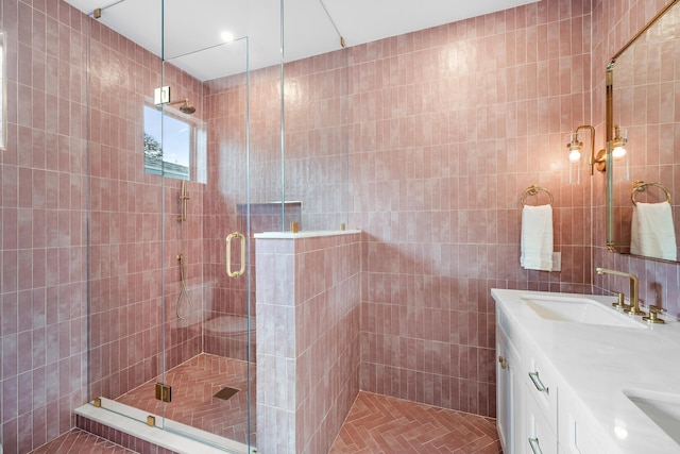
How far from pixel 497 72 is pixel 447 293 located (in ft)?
5.45

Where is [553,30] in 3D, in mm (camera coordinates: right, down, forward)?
(1446, -1334, 1937)

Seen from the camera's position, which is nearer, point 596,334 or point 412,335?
point 596,334

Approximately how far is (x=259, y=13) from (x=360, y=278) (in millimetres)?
2016

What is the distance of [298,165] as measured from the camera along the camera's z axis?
2102 mm

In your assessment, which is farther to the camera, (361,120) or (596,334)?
(361,120)

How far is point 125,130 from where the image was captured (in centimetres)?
227

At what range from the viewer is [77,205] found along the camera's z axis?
2021 mm

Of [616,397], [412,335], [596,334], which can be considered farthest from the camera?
[412,335]

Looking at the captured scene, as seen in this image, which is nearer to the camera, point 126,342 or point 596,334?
point 596,334

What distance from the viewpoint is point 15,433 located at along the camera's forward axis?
5.54 feet

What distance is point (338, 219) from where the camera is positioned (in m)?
2.35

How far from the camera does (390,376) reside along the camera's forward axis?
235 centimetres

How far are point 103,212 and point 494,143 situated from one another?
2.96 meters

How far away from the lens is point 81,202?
205cm

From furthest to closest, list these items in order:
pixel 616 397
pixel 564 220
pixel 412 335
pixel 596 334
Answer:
1. pixel 412 335
2. pixel 564 220
3. pixel 596 334
4. pixel 616 397

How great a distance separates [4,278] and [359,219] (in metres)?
2.28

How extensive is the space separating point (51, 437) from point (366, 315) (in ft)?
7.39

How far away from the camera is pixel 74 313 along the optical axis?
200 centimetres

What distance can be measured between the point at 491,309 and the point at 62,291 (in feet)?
9.83

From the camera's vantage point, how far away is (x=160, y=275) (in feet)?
7.29

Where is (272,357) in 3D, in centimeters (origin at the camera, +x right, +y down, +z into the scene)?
(-34, 66, 145)

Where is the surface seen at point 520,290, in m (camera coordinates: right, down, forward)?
(1.24, 0.44, 1.96)
